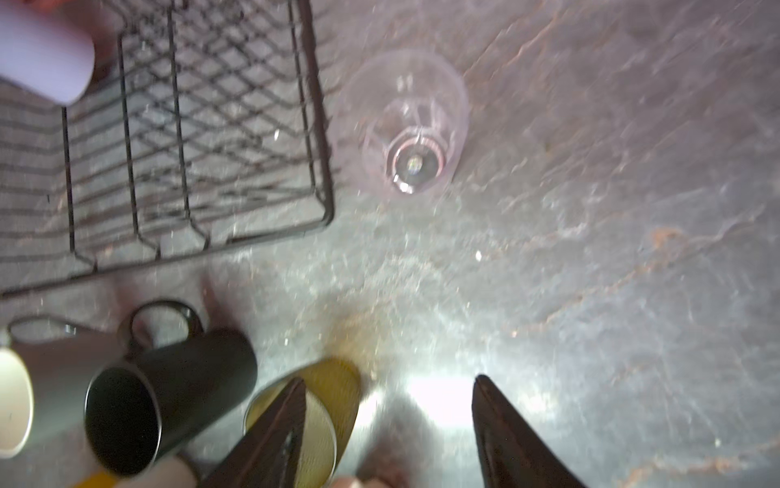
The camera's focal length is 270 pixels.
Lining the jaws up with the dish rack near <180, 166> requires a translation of 23.6 cm to the left and 1.2 cm up.
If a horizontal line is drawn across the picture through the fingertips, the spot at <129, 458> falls below it.
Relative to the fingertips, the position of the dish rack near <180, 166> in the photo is higher.
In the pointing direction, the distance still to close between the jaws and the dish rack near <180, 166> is 26.2 cm.
